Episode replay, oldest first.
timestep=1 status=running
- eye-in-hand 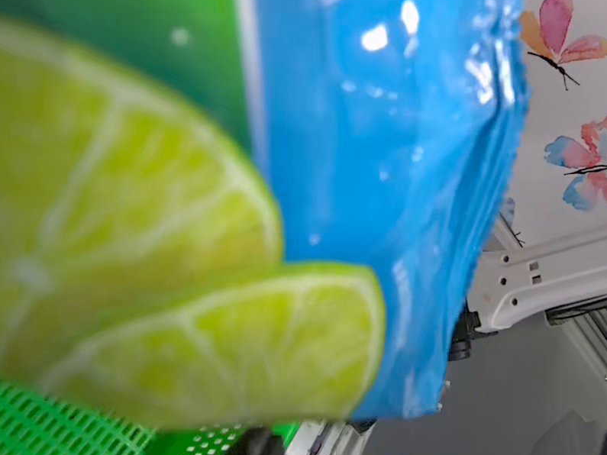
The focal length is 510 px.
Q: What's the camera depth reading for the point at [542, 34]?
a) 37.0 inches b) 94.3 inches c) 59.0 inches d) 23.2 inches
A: d) 23.2 inches
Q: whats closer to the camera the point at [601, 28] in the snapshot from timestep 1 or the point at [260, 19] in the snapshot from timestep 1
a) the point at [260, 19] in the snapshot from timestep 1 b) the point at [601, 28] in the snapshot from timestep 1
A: a) the point at [260, 19] in the snapshot from timestep 1
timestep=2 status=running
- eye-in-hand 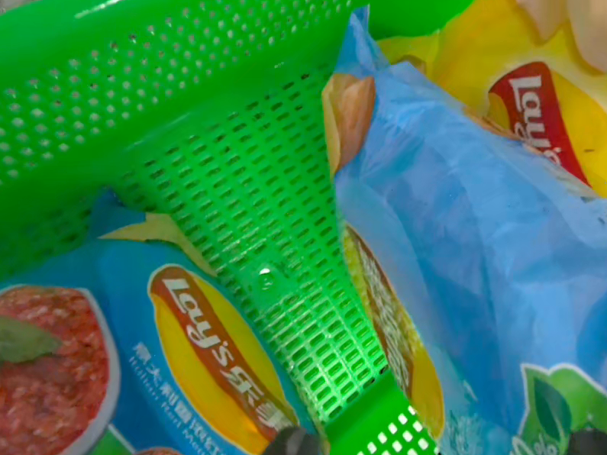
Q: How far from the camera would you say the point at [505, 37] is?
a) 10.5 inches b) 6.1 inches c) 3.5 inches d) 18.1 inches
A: b) 6.1 inches
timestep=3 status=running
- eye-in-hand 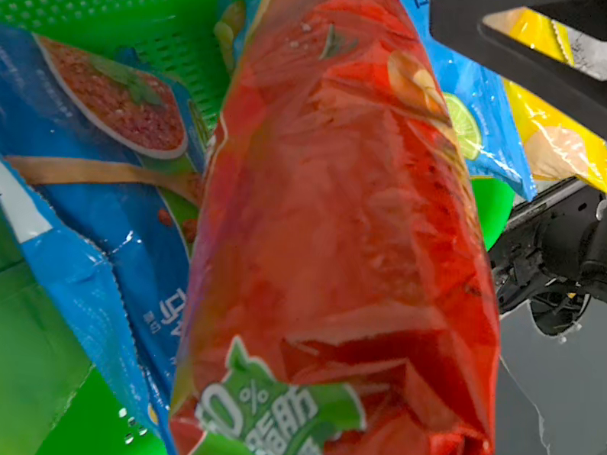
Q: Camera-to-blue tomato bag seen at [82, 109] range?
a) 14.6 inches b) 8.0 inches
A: b) 8.0 inches
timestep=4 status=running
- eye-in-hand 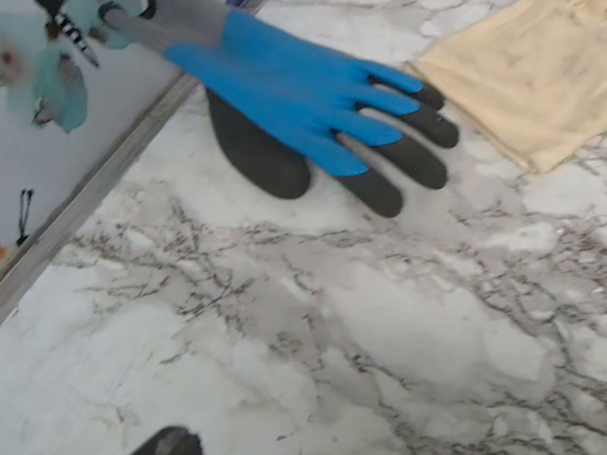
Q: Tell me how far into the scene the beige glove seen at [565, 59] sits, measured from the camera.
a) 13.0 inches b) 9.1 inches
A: a) 13.0 inches
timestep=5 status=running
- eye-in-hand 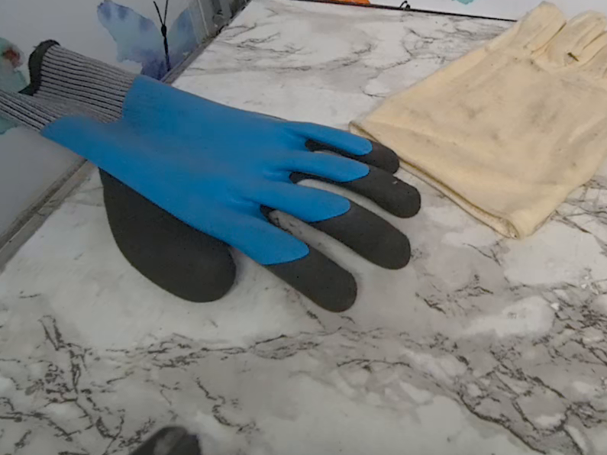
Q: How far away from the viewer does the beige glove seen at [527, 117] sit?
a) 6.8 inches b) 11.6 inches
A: b) 11.6 inches
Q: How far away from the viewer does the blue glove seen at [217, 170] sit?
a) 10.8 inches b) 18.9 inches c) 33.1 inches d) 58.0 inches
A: a) 10.8 inches
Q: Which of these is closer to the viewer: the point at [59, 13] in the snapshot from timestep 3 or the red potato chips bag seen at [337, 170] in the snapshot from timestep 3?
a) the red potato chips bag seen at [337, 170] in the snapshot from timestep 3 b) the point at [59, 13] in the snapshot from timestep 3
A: a) the red potato chips bag seen at [337, 170] in the snapshot from timestep 3
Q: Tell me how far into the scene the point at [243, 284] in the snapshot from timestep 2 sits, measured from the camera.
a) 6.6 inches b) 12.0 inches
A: b) 12.0 inches
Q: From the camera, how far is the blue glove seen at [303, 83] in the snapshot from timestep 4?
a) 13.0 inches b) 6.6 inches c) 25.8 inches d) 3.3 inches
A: a) 13.0 inches
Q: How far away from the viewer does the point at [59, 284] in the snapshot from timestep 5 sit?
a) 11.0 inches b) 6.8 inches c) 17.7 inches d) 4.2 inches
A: a) 11.0 inches
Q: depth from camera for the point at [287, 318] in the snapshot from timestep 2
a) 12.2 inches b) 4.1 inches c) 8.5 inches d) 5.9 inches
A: a) 12.2 inches
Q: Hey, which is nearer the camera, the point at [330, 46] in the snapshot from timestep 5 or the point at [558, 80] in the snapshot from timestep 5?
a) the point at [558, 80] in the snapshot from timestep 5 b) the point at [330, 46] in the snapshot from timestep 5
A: a) the point at [558, 80] in the snapshot from timestep 5
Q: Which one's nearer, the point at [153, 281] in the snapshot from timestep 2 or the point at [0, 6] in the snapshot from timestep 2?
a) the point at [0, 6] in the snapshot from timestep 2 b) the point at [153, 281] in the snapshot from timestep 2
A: b) the point at [153, 281] in the snapshot from timestep 2
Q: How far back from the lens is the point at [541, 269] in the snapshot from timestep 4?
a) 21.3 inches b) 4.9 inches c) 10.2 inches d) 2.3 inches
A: c) 10.2 inches
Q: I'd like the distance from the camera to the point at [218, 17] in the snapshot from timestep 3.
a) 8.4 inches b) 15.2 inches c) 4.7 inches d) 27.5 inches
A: b) 15.2 inches
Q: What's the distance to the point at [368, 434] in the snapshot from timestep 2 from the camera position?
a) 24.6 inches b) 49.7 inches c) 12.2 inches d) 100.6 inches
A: c) 12.2 inches
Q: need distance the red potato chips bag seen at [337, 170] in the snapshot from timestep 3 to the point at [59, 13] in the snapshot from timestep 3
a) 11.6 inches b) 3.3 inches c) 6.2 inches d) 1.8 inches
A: a) 11.6 inches
